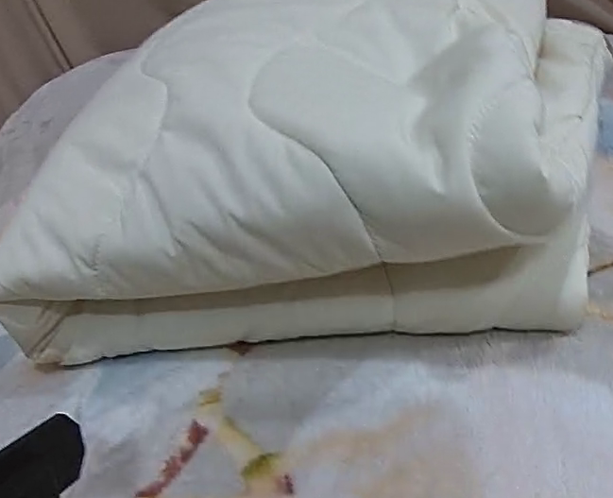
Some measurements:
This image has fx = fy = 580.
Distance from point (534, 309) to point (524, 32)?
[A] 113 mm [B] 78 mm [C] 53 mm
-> [A]
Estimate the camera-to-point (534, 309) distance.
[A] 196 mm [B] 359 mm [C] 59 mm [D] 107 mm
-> [A]
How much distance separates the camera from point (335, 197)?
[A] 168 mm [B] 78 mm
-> [A]
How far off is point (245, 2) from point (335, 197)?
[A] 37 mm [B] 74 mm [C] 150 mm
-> [C]
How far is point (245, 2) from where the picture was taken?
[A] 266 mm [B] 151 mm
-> [A]
